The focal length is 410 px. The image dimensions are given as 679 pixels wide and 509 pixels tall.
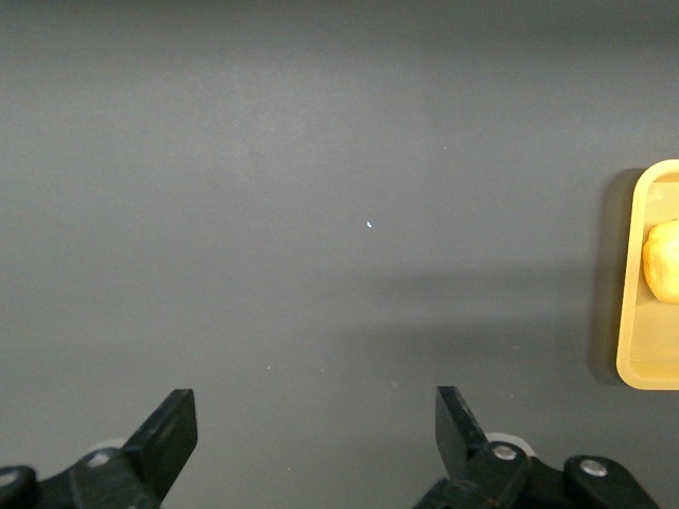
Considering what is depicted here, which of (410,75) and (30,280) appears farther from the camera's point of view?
(30,280)

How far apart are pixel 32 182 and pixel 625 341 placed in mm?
730

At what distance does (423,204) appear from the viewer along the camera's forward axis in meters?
0.478

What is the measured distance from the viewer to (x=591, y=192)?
0.469 meters

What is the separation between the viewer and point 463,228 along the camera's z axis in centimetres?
48.2

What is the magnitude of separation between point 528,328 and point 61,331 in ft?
1.929

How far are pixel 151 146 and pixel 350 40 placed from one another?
259 millimetres

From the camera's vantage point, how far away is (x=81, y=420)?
1.779ft

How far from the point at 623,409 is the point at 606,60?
1.368ft

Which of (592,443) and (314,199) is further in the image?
(592,443)

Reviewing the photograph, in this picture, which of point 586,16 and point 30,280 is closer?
point 586,16

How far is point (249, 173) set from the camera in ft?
1.573

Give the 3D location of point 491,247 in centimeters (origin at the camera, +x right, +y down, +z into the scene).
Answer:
(17.6, -1.4, 48.4)

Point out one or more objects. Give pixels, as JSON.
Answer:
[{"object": "potato", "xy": [664, 263]}]

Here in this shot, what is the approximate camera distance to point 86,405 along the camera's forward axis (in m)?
0.538

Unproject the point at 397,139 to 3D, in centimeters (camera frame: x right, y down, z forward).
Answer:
(6.2, -13.6, 46.7)

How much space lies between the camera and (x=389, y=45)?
1.480ft

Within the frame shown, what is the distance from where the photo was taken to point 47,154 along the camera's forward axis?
48.4 centimetres
